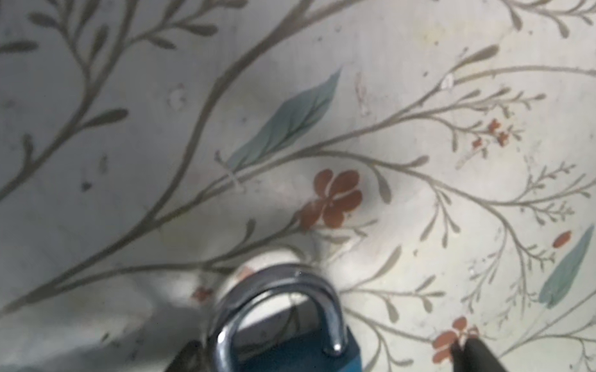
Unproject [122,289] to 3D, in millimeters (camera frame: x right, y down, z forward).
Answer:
(-35, 18, 94)

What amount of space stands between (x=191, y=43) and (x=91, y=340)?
0.061 meters

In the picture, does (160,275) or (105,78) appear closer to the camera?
(105,78)

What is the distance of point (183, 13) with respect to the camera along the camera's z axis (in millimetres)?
74

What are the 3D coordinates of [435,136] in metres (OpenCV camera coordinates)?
(0.035, -0.012, 0.106)

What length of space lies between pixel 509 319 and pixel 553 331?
31mm

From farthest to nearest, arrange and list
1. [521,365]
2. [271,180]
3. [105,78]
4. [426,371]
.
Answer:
[521,365], [426,371], [271,180], [105,78]

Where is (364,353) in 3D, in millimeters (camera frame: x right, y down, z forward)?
(20, 44, 132)

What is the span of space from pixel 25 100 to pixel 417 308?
4.33 inches

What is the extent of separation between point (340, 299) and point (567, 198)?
0.273 feet

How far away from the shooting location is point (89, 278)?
9.0cm

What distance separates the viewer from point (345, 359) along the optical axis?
11.0cm

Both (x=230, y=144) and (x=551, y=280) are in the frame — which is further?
(x=551, y=280)

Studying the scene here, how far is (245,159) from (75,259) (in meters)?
0.036

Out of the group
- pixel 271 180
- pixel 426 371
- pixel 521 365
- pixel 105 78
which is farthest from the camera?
pixel 521 365

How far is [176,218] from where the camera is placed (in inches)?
3.59

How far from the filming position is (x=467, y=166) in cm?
11.5

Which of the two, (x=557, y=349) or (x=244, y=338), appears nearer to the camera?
(x=244, y=338)

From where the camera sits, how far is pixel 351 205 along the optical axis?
0.349 feet

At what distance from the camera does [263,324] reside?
0.368 feet

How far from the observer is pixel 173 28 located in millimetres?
75

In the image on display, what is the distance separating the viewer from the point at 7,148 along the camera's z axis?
7.5 cm

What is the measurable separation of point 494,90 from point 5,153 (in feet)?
0.346
